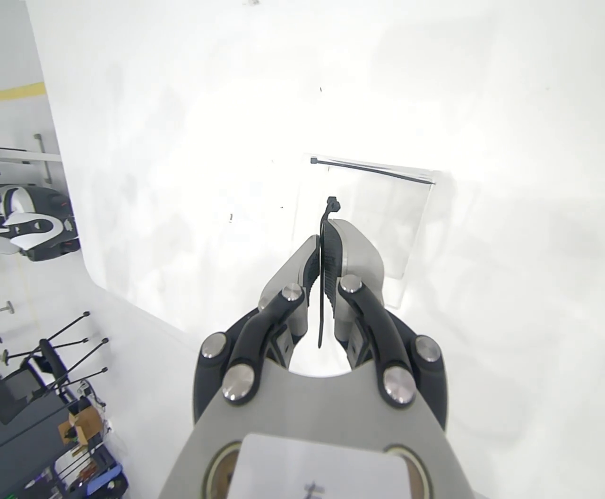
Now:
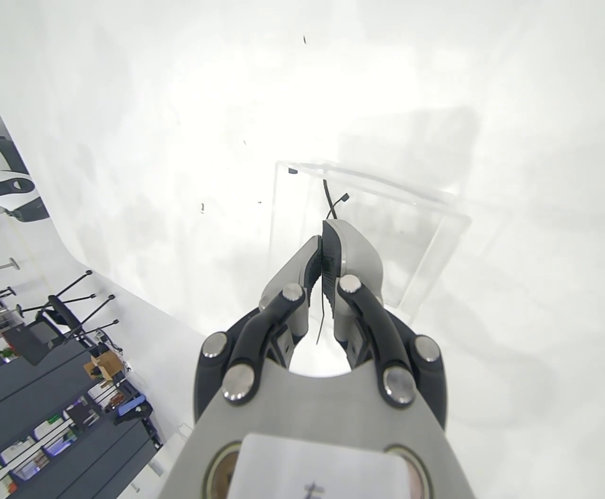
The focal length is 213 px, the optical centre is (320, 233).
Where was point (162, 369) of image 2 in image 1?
[146, 429]
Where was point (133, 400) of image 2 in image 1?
[106, 473]
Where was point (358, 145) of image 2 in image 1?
[363, 155]
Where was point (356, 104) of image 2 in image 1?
[360, 126]
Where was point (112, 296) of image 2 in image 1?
[106, 339]
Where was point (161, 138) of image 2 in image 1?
[203, 163]
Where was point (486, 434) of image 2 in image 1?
[503, 423]
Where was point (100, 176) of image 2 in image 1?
[141, 199]
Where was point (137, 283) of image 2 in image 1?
[153, 300]
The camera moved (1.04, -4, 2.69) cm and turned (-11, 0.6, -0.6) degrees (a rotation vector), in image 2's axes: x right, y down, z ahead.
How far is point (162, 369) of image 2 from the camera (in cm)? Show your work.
Match in image 1: (146, 429)
Lens distortion: small
With the camera's turn undone = (146, 429) rotated by (11, -0.6, 0.6) degrees = (165, 364)
Parallax in y = 364 - 369 = -5 px, too small to triangulate
Depth by eye ≈ 277.3 cm
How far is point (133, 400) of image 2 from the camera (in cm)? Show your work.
Match in image 1: (106, 473)
Lens distortion: too large to triangulate
Depth by eye ≈ 357.5 cm
